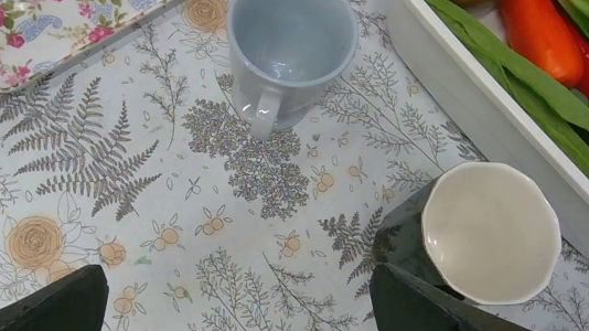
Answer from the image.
For the mug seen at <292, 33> and the floral tray seen at <30, 6>, the object farther from the fingertips of the gripper is the floral tray.
The side of the image the handle must move toward to reach the floral tray seen at <30, 6> is the left.
Looking at the image, the floral tray seen at <30, 6> is positioned relative to the handle in this vertical direction: up.
